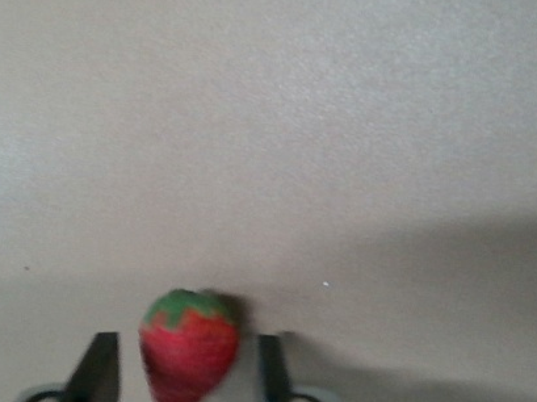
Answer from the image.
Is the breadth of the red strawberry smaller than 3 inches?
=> yes
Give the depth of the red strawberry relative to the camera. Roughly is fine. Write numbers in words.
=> six inches
